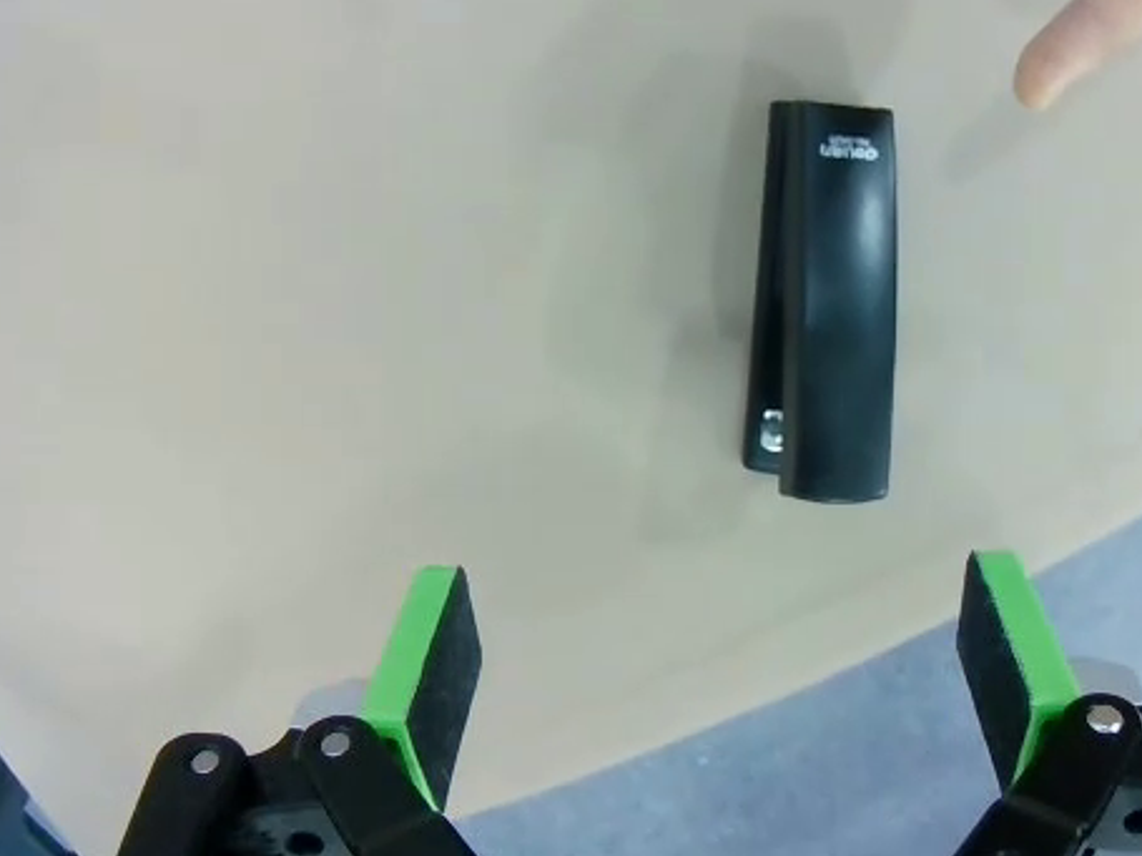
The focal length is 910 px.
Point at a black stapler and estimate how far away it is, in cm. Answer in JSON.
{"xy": [816, 430], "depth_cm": 24.2}
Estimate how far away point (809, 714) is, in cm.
135.8
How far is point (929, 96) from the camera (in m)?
0.284
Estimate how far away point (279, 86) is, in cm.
25.8
